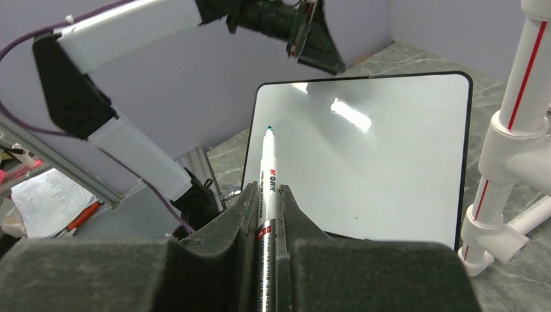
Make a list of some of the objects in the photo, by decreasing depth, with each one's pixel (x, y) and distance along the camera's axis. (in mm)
- white paper sheet: [47, 202], 891 mm
- orange pen: [88, 212], 820 mm
- whiteboard: [384, 158], 485 mm
- white pipe frame: [516, 147], 205 mm

